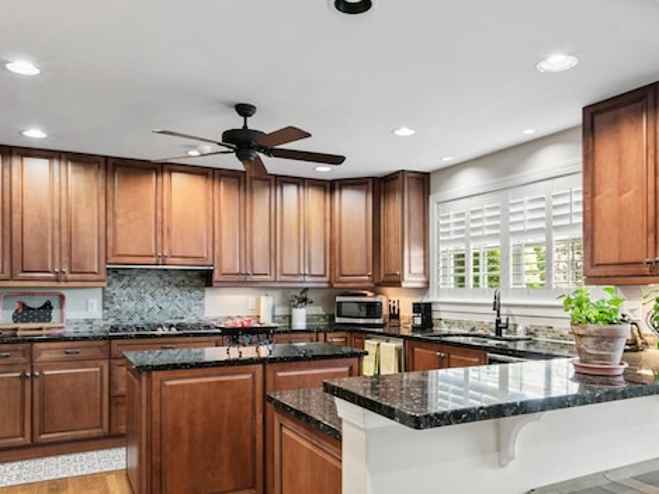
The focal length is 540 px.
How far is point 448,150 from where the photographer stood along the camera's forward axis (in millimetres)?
4591

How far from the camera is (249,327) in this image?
5023 mm

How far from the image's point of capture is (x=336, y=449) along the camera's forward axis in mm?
1498

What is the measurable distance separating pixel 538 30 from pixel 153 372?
2464 millimetres

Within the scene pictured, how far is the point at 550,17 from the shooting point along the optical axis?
7.53 ft

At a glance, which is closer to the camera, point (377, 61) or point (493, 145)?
point (377, 61)

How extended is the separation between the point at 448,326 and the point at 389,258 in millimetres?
889

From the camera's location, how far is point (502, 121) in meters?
3.76

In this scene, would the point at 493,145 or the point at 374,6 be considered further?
the point at 493,145

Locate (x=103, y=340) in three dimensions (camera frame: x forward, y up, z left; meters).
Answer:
(4.46, -0.77, 1.85)

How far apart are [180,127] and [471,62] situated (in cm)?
212

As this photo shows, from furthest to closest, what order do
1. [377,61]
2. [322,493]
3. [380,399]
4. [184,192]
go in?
[184,192] → [377,61] → [322,493] → [380,399]

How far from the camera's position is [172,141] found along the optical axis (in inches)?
171

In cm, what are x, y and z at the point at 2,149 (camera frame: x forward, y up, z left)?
(450, 79, 265)

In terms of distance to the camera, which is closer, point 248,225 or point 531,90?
point 531,90

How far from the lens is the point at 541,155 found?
4189 mm

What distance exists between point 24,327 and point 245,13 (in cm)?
360

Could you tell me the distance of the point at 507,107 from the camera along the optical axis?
11.4 ft

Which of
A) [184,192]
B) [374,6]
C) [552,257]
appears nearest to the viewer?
[374,6]

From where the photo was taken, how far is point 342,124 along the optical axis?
3.87 m

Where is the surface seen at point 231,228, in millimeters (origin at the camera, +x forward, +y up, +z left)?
(5364, 183, 963)

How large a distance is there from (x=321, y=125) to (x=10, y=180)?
264 cm

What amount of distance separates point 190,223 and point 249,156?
1.99 m
